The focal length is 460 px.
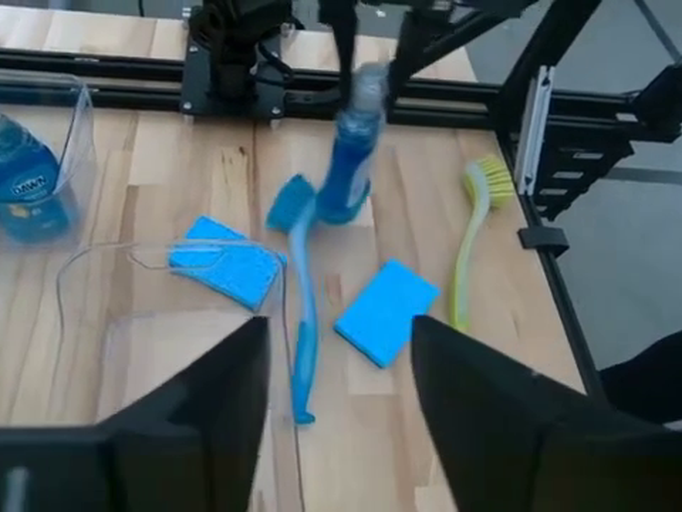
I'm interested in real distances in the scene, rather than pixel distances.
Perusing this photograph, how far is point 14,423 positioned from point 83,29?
0.52m

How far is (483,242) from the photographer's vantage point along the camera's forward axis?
552 mm

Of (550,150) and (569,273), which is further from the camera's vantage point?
(569,273)

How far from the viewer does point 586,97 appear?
0.70m

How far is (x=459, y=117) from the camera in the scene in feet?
2.09

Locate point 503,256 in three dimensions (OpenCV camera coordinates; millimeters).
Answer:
(186, 1, 548)

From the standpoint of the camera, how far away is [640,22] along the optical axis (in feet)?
8.72

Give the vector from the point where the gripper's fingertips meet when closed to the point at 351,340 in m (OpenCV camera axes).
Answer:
(0.008, 0.061, 0.335)

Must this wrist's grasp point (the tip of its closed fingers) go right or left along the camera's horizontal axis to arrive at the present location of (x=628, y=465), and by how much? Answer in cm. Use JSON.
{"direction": "right", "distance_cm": 2.8}

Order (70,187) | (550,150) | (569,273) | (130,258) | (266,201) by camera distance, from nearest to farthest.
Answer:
(70,187)
(130,258)
(266,201)
(550,150)
(569,273)

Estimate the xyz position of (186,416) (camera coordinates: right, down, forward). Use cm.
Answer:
(-2.1, 2.1, 5.9)

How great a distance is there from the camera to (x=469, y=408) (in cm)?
7.9

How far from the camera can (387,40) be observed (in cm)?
71.5

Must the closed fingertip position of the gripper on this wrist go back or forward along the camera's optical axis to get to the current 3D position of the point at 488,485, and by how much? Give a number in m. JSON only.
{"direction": "back", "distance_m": 0.036}

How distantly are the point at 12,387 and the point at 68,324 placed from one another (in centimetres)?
6.8

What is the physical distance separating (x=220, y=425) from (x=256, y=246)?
41.5 cm

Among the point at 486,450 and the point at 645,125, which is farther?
the point at 645,125

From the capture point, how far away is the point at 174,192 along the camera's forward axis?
50.0 centimetres

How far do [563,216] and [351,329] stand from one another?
1573 millimetres

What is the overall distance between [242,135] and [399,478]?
0.41 m

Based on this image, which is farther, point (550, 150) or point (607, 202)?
point (607, 202)

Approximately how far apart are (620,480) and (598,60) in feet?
9.26

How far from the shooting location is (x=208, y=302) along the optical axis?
44.4 centimetres

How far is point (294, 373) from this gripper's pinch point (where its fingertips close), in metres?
0.32

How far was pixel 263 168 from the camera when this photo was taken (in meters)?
0.54

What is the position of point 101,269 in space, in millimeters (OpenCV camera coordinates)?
(-238, 13, 437)

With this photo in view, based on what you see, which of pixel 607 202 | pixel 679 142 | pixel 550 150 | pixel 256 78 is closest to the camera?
pixel 256 78
